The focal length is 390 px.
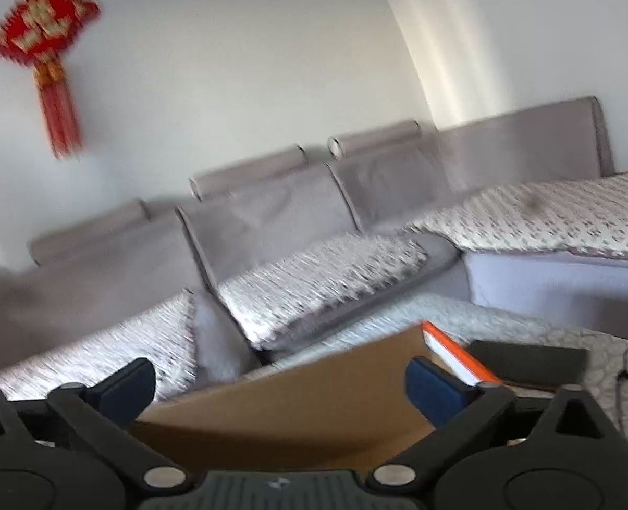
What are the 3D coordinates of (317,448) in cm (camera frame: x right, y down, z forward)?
(0.4, 13.7, 25.1)

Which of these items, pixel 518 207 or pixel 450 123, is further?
pixel 450 123

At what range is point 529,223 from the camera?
832 mm

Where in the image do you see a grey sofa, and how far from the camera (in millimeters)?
(380,208), 1586 millimeters

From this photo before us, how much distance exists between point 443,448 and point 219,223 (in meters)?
1.369

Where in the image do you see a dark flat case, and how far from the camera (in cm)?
(531, 360), 30.4 cm

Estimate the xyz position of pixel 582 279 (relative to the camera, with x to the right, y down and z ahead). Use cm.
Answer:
(58.4, 4.5, 69.5)

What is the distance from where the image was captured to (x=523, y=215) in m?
0.896

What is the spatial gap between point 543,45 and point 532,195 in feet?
2.052

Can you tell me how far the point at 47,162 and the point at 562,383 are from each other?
1563mm

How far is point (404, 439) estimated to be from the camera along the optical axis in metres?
0.252

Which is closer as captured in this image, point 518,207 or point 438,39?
point 518,207

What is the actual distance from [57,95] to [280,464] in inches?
59.30

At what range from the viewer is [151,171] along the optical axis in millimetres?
1328

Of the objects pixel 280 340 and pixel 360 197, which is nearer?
pixel 280 340

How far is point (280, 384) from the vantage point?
24.4 cm

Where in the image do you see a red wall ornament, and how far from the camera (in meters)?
[47, 47], 1.111 meters

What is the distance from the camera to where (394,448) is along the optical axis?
248 mm

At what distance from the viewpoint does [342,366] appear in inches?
9.71

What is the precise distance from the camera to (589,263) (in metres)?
0.669
